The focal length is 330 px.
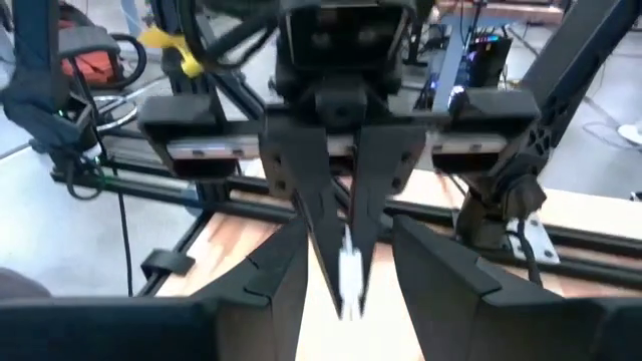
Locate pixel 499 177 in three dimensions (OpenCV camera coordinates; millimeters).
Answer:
(183, 0, 331)

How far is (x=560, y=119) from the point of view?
31.5cm

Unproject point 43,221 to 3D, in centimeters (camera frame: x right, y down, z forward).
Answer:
(-123.9, 19.2, 144.2)

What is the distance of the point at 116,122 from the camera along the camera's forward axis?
76.58 inches

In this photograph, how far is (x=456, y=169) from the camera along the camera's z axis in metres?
0.192

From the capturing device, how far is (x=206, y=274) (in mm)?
381

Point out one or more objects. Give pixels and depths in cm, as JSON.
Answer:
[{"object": "strip", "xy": [349, 271], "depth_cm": 12.9}]

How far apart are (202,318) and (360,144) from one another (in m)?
0.121

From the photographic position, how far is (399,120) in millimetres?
149

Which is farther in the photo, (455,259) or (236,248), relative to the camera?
(236,248)

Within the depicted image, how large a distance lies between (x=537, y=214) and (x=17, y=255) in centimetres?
174.6

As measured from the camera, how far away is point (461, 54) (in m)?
1.691

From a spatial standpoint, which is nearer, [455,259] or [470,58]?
[455,259]

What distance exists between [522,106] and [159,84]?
296.6 cm

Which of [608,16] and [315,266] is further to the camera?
[315,266]

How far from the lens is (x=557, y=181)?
173.0 cm

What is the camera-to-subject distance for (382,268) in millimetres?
394
